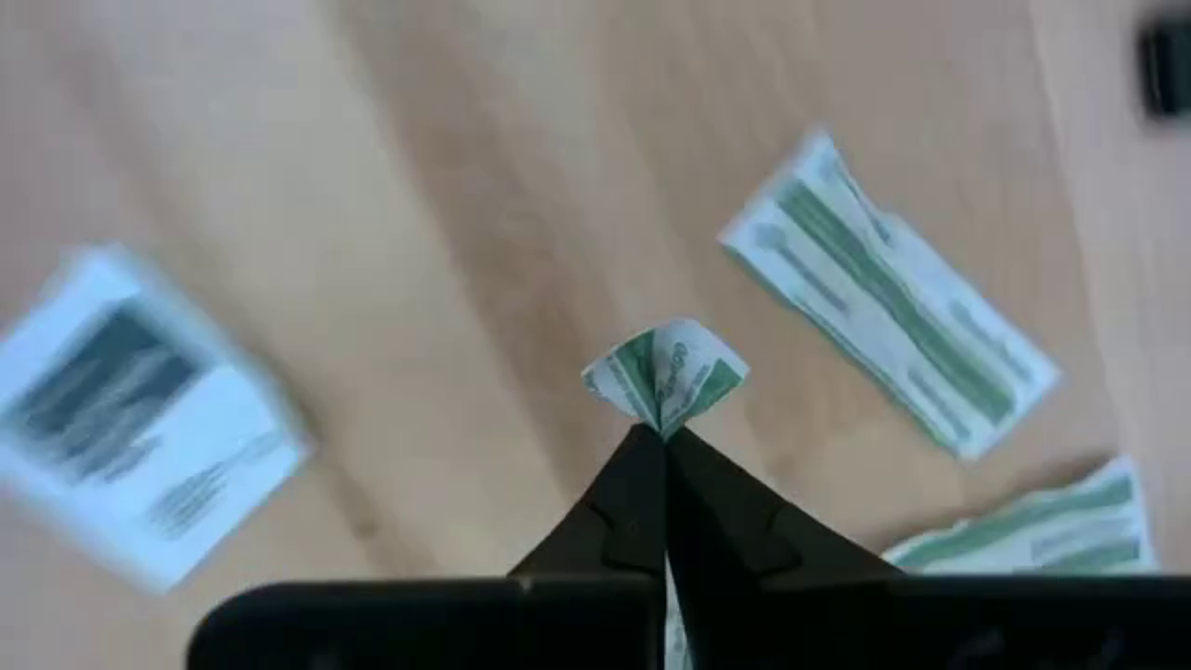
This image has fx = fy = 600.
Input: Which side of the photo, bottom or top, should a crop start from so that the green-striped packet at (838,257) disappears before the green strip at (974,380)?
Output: top
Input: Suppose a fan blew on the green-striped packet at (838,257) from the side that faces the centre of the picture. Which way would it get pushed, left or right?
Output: right
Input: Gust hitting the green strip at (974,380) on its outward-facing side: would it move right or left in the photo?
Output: left
